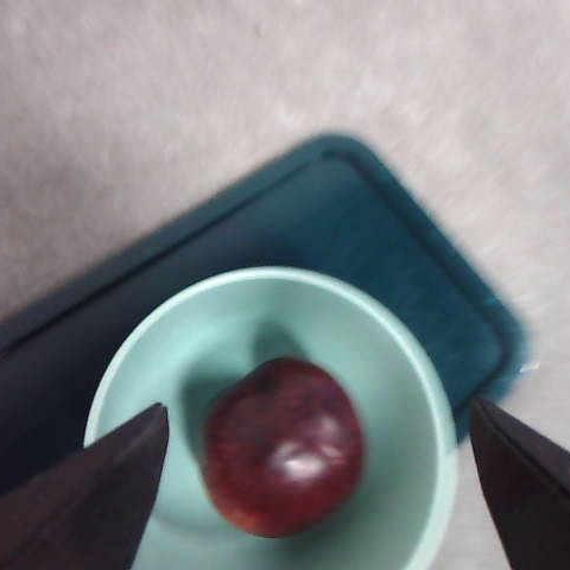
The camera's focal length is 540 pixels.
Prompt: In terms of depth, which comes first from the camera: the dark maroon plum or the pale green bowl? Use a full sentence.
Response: Looking at the dark maroon plum and the pale green bowl, the camera sits closer to the dark maroon plum.

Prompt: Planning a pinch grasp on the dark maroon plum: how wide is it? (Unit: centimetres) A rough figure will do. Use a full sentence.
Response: A grasp on the dark maroon plum requires a jaw opening of about 6 cm.

